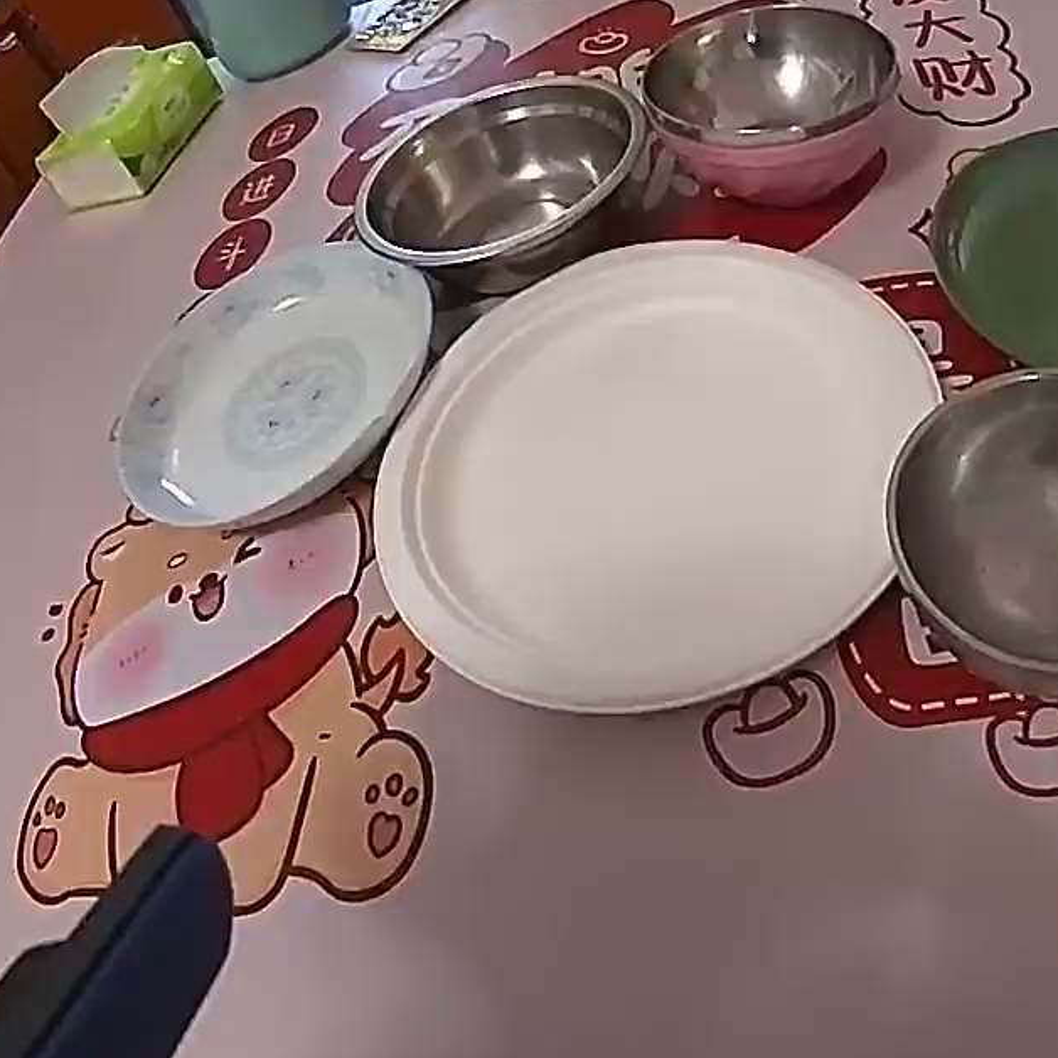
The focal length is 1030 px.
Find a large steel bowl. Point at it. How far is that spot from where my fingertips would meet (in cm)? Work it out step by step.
Where the fingertips would meet: at (665, 821), depth ≈ 12.9 cm
Large steel bowl: at (506, 189), depth ≈ 53.4 cm
Forward = object depth - fingertip depth = 53.4 - 12.9 = 40.5 cm
Right of the fingertips ≈ -8.3 cm
Down from the fingertips ≈ -22.6 cm
Straight-line distance = sqrt(forward^2 + right^2 + down^2) = sqrt(40.5^2 + (-8.3)^2 + (-22.6)^2) = 47.1 cm
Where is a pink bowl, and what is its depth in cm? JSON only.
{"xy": [772, 98], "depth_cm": 47.9}
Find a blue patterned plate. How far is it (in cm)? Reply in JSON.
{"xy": [282, 381], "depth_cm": 49.5}
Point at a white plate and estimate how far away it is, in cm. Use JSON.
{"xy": [664, 472], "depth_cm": 41.1}
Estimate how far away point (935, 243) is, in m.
0.42
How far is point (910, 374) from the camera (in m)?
0.39
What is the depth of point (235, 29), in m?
0.70
